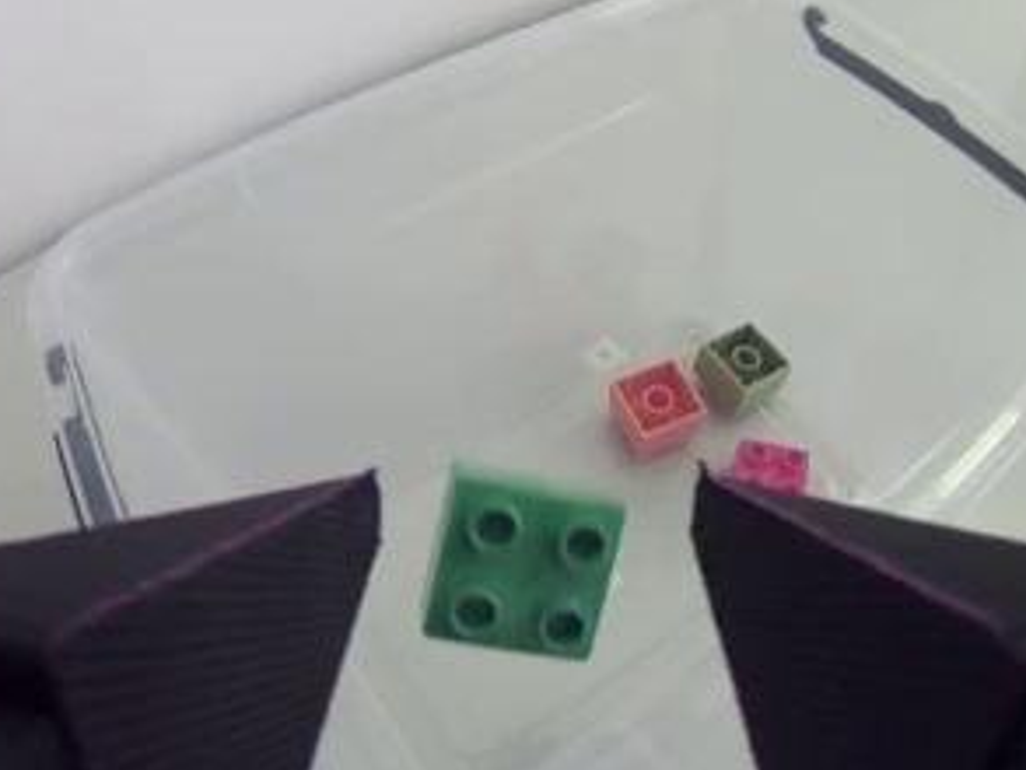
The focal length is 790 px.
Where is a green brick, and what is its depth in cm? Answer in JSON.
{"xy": [534, 537], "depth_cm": 12.1}
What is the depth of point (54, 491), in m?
0.331
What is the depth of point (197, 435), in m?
0.243
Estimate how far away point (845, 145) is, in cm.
28.5
